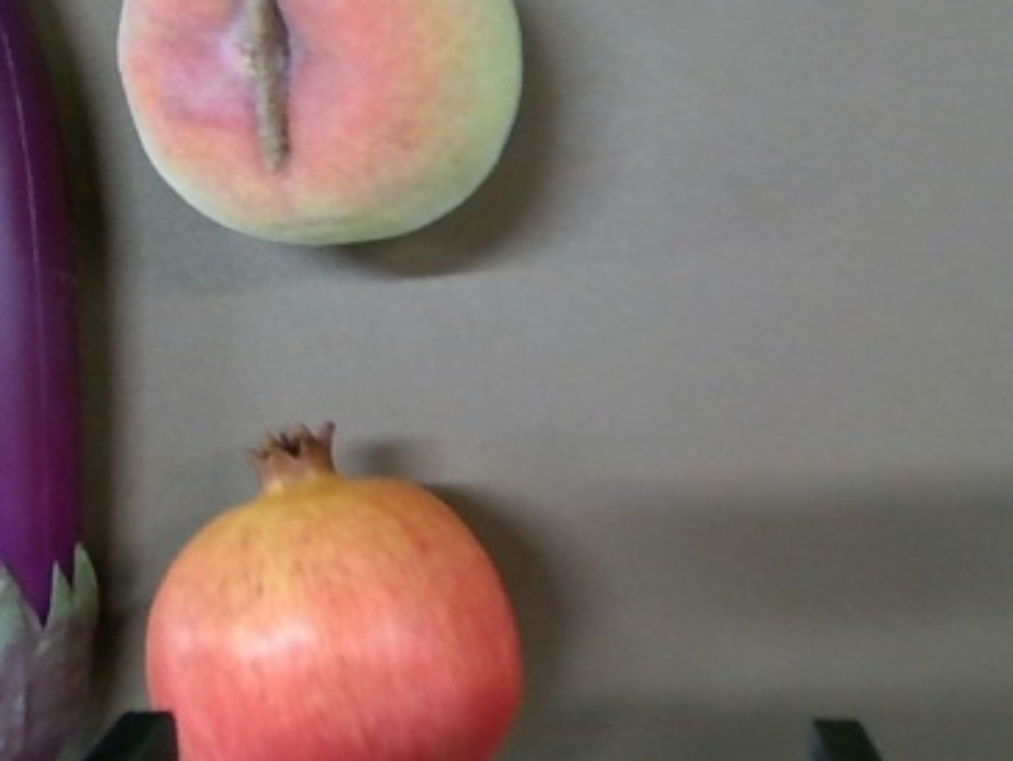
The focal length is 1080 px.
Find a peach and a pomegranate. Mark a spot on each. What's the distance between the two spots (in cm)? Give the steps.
Peach: at (317, 45), depth ~ 20.3 cm
Pomegranate: at (334, 662), depth ~ 20.6 cm
Offset across the image ~ 11.8 cm
Depth offset = 20.6 - 20.3 = 0.3 cm
Total distance = sqrt(offset across the image**2 + depth offset**2) = sqrt(11.8**2 + 0.3**2) = 11.8 cm
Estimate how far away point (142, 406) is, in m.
0.28
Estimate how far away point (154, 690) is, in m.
0.22
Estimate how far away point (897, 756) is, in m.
0.26
